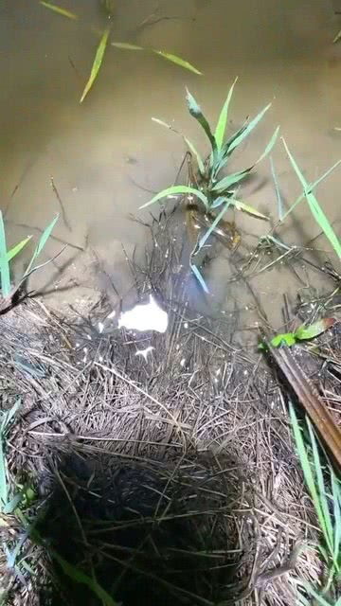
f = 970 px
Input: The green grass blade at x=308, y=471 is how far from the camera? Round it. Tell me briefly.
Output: Approximately 4 feet.
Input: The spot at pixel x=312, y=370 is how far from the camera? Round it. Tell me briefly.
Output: Approximately 4 feet.
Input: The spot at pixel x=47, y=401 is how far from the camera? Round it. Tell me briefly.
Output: Approximately 4 feet.
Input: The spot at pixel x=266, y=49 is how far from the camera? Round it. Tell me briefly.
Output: Approximately 4 feet.
